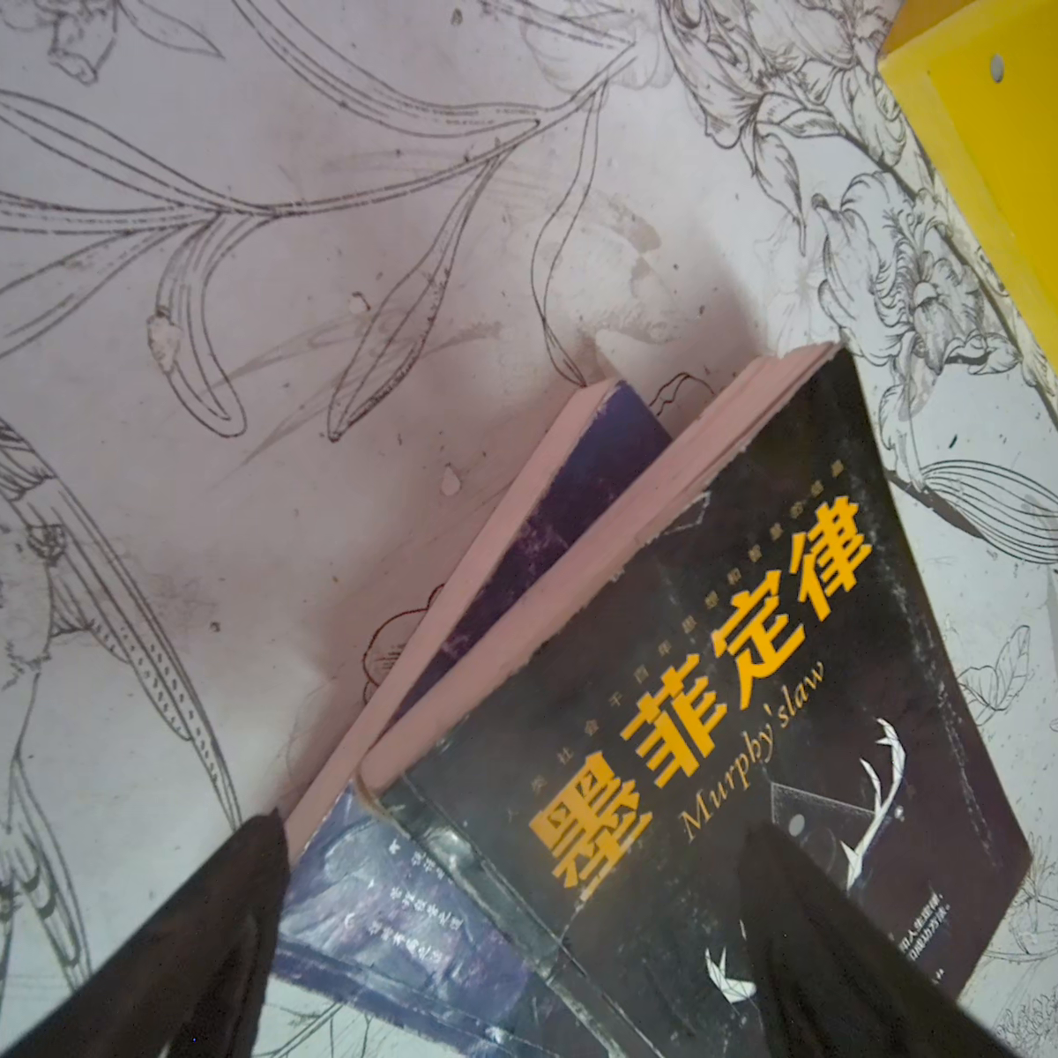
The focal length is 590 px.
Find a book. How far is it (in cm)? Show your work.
Location: (711, 681)
Edge pixels: (548, 984), (927, 605)
Size in pixels = √((927 − 548)² + (984 − 605)²) = 536 px
True size ≈ 14.6 cm
Distance from the camera = focal length × true size ÷ size in pixels = 590 × 14.6 ÷ 536 = 16.1 cm
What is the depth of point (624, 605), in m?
0.13
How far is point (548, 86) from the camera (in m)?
0.16
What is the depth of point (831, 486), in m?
0.15
